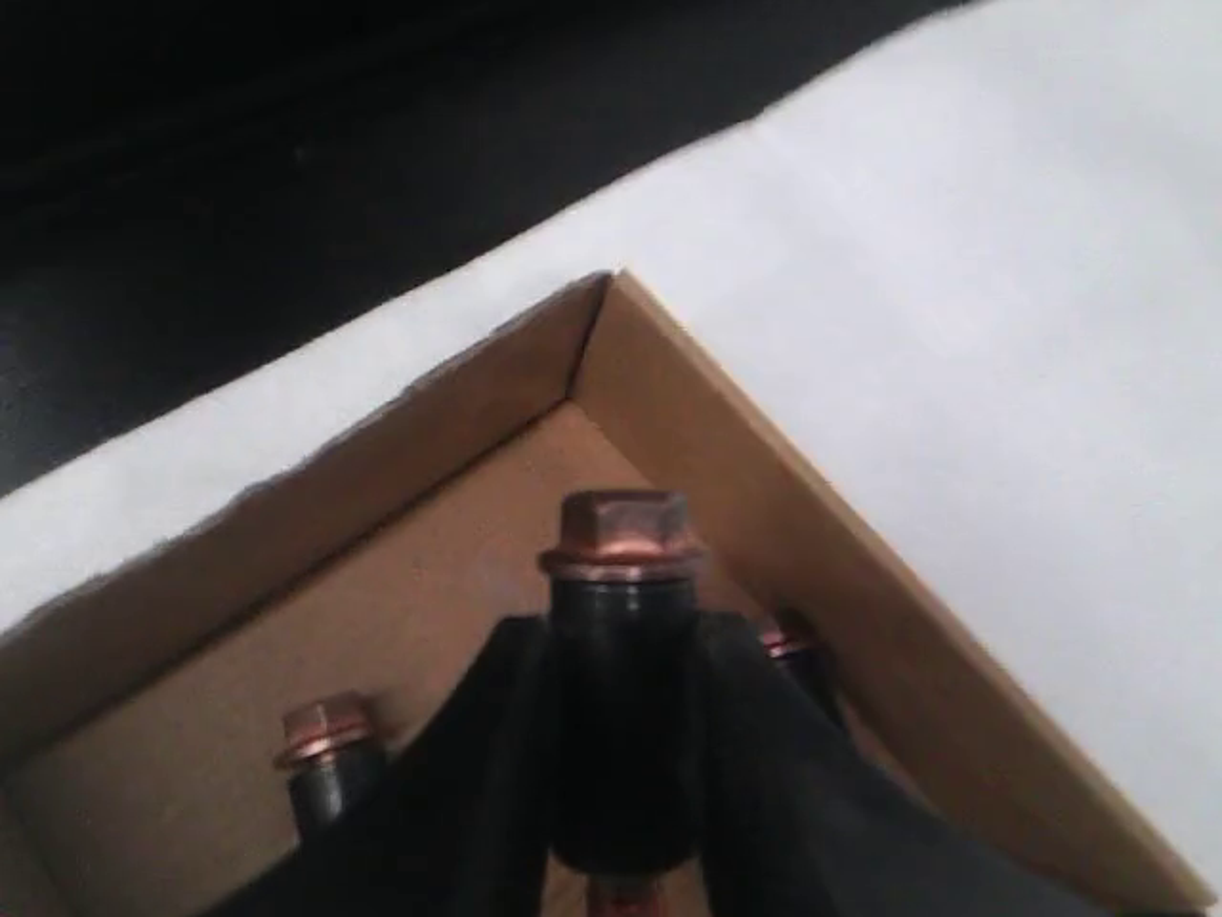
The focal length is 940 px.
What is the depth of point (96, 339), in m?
0.231
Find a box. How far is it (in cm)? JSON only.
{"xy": [363, 574], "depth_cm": 21.4}
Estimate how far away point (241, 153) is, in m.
0.261
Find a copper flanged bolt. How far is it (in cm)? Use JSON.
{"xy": [621, 535], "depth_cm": 10.7}
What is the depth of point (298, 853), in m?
0.069
